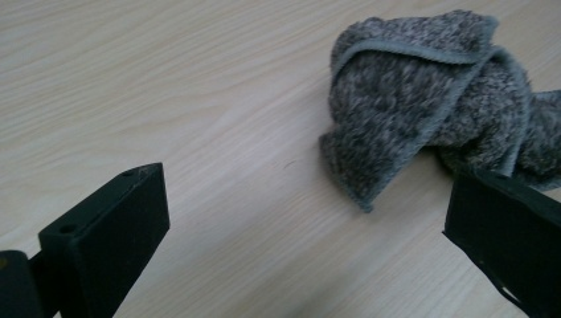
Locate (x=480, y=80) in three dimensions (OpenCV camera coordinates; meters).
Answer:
(0.091, -0.035, 0.128)

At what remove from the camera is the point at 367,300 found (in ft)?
0.437

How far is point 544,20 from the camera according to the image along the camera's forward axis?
0.832 ft

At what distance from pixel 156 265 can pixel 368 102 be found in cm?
12.9

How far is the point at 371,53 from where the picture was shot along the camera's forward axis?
136mm

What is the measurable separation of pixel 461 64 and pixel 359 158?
5.8 centimetres

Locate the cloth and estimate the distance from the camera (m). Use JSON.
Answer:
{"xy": [430, 98], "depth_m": 0.122}

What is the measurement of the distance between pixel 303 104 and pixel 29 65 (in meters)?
0.197

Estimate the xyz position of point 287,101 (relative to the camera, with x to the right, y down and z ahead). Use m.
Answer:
(0.006, -0.039, 0.194)

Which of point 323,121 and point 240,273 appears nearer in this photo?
point 240,273

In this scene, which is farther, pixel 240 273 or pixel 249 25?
pixel 249 25

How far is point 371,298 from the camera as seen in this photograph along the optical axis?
134 mm

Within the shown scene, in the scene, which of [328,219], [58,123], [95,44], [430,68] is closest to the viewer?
[430,68]

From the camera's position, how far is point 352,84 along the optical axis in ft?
0.472

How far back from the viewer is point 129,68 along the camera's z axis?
0.672 feet

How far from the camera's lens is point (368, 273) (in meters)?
0.139

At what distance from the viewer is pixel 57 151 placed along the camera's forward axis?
0.168m

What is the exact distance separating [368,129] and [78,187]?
0.158 meters
